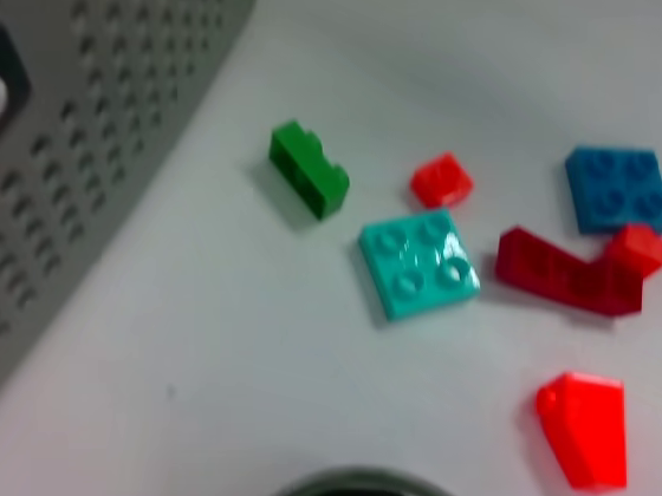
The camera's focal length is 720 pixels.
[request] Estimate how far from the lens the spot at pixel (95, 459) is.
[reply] 20.6 cm
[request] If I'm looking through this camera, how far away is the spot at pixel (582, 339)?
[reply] 24.6 cm
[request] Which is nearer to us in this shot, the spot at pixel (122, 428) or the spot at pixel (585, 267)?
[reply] the spot at pixel (122, 428)
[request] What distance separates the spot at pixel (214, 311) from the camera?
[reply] 23.0 cm
